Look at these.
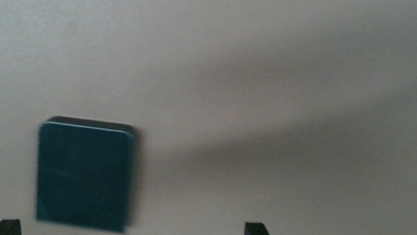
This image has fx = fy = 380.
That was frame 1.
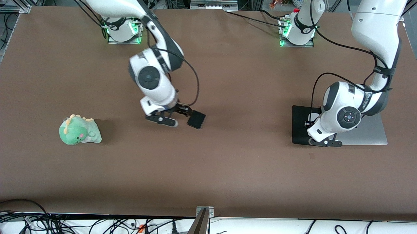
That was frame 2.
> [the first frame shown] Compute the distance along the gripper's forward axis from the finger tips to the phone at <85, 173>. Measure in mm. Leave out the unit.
115
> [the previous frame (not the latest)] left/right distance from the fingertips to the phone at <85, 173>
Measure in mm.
44 to the left
